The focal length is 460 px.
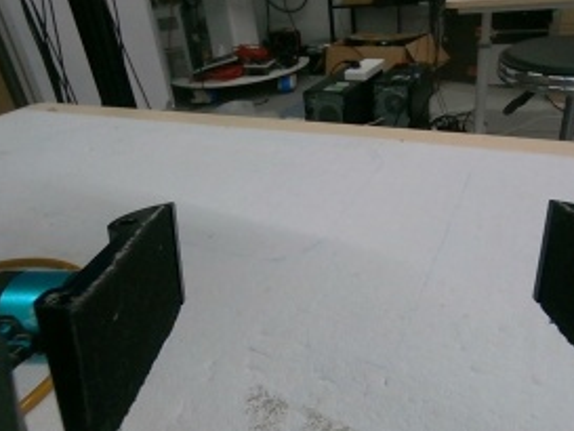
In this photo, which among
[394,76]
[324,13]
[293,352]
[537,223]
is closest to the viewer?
[293,352]

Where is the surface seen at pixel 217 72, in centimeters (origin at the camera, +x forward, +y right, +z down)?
(305.1, -45.5, -95.0)

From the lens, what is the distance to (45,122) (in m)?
0.63

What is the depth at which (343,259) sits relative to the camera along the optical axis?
272 millimetres

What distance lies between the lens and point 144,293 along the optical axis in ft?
0.26

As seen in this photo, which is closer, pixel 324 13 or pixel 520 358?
pixel 520 358

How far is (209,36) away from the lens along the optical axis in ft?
10.62

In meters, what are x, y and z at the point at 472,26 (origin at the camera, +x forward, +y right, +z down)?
(2.489, 1.040, -1.062)

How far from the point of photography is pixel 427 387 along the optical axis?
18.8cm

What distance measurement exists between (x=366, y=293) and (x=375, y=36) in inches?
114.07

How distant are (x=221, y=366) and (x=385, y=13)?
3.23 meters

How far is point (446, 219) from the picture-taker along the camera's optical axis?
294 millimetres

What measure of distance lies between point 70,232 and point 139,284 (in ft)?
0.99

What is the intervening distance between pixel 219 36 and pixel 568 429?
3344 mm

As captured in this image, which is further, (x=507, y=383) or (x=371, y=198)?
(x=371, y=198)

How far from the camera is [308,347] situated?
0.22 meters

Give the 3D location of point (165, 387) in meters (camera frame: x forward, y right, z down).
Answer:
(0.209, -0.054, 0.077)

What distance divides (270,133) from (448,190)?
0.697 ft

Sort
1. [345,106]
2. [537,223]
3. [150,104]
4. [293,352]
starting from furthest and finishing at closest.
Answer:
[150,104]
[345,106]
[537,223]
[293,352]

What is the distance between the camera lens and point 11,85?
7.142ft

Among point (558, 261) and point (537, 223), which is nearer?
point (558, 261)

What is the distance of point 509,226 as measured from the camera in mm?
278

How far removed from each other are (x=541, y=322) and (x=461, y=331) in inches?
1.48
